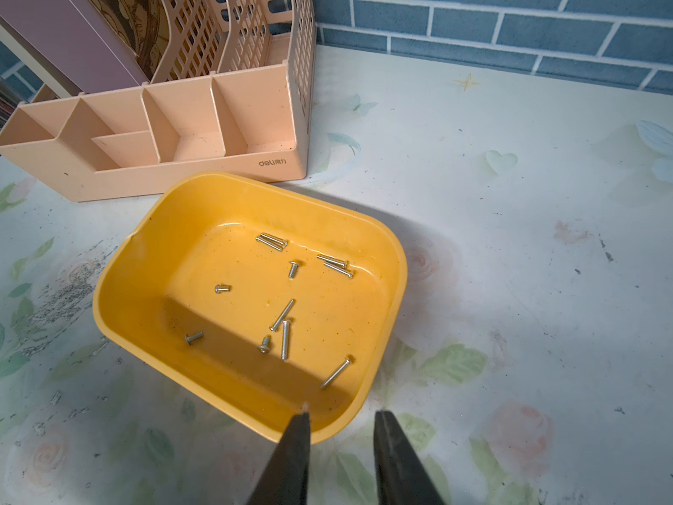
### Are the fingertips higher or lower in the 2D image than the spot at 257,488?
The fingertips are higher in the 2D image.

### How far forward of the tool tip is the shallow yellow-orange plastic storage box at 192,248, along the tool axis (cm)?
About 23.1 centimetres.

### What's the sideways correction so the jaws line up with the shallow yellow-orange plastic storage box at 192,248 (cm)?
Close to 16.4 centimetres left.

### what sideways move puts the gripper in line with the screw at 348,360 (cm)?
Estimate: 1.1 centimetres right.

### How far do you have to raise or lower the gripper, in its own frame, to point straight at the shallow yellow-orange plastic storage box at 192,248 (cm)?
The gripper should go 4.3 centimetres down.

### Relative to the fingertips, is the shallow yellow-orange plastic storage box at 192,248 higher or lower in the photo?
In the photo, the shallow yellow-orange plastic storage box at 192,248 appears higher than the fingertips.

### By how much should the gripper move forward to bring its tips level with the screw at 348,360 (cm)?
12.4 centimetres ahead.

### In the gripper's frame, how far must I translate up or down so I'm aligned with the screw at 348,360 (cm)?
Go 9.6 centimetres down.

